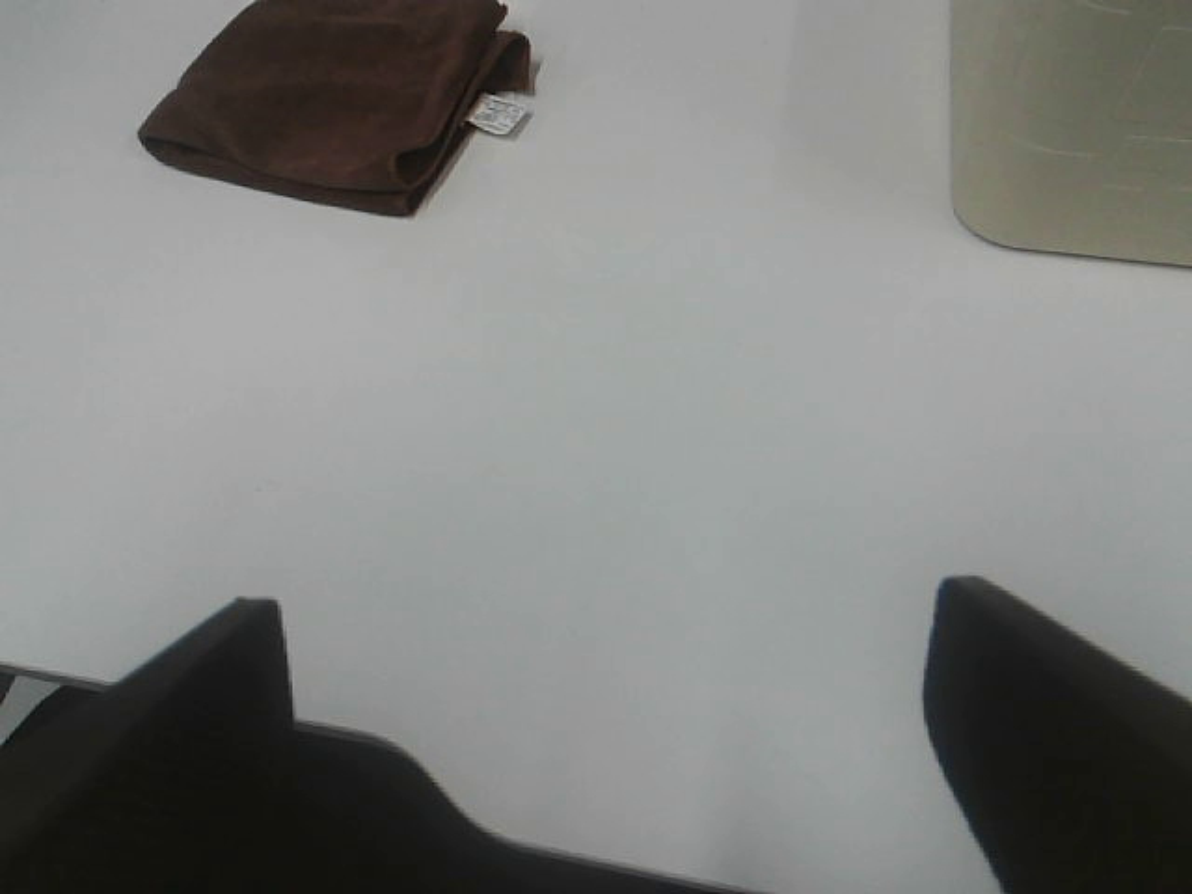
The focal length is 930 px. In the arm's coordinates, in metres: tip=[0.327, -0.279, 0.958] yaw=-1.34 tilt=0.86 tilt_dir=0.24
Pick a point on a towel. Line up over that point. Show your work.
Towel: at (338, 95)
Spot straight below the gripper: (586, 822)
Gap right in the picture ≈ -0.131 m
Gap up in the picture ≈ 0.352 m
Picture right, in the arm's axes = (cos(yaw), sin(yaw)) = (cos(-1.34), sin(-1.34)) = (0.229, -0.973)
Picture up, in the arm's axes = (-sin(yaw), cos(yaw)) = (0.973, 0.229)
Move = gap right × picture right + gap up × picture up = -0.131 × (0.229, -0.973) + 0.352 × (0.973, 0.229) = (0.312, 0.208) m
Goal = tip + move = (0.327, -0.279) + (0.312, 0.208) = (0.639, -0.071) m
Length of the move = √(0.312² + 0.208²) = 0.375 m
Lined up before moving (within 0.02 m)? 0.375 ≥ 0.02, so no
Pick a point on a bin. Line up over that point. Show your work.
Bin: at (1071, 121)
Spot straight below the gripper: (586, 822)
Gap right in the picture ≈ 0.180 m
Gap up in the picture ≈ 0.234 m
Picture right, in the arm's axes = (cos(yaw), sin(yaw)) = (cos(-1.34), sin(-1.34)) = (0.229, -0.973)
Picture up, in the arm's axes = (-sin(yaw), cos(yaw)) = (0.973, 0.229)
Move = gap right × picture right + gap up × picture up = 0.180 × (0.229, -0.973) + 0.234 × (0.973, 0.229) = (0.269, -0.122) m
Goal = tip + move = (0.327, -0.279) + (0.269, -0.122) = (0.596, -0.401) m
Length of the move = √(0.269² + (-0.122)²) = 0.295 m
Lined up before moving (within 0.02 m)? 0.295 ≥ 0.02, so no
